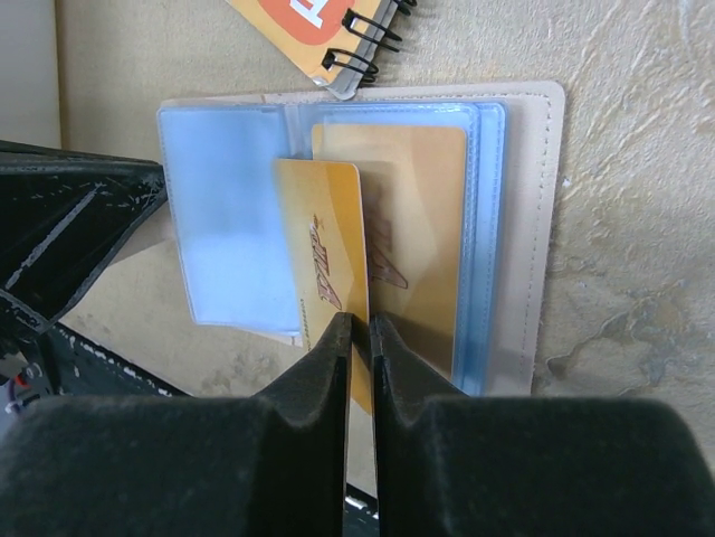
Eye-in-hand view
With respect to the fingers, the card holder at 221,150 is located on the left.
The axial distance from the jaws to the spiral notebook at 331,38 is 2.0 inches.
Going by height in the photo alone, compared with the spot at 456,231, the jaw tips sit lower.
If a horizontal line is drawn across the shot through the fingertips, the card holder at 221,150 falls above it.
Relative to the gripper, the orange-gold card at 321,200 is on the left.
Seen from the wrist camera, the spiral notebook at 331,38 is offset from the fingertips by 0.3 inches left.
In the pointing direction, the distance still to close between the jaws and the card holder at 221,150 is 2.4 inches.
